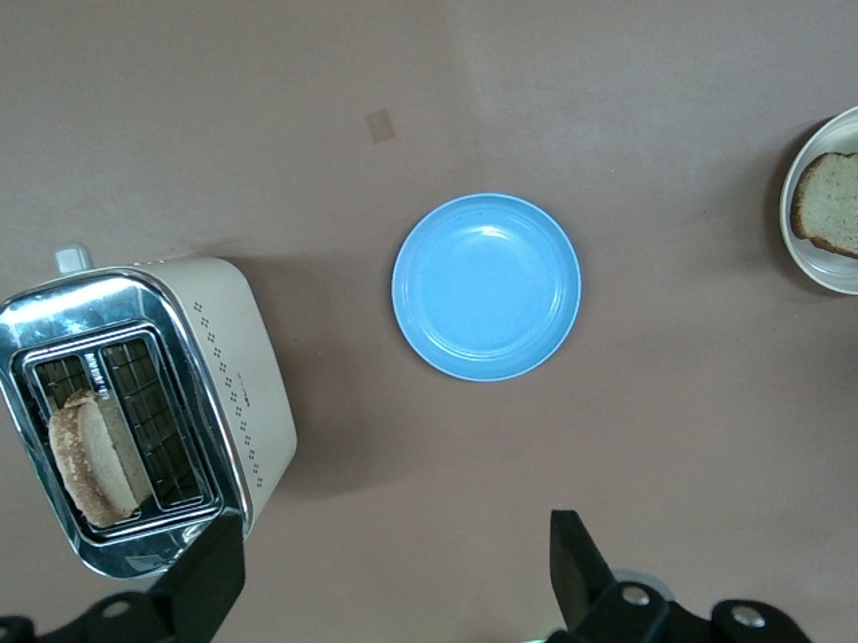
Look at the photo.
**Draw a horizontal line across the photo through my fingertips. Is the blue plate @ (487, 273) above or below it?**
above

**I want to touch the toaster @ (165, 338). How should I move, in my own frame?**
left by 19.2 cm, then up by 3.4 cm, then forward by 22.9 cm

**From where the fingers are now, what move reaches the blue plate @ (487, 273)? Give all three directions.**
right by 6.7 cm, then up by 8.4 cm, then forward by 40.3 cm

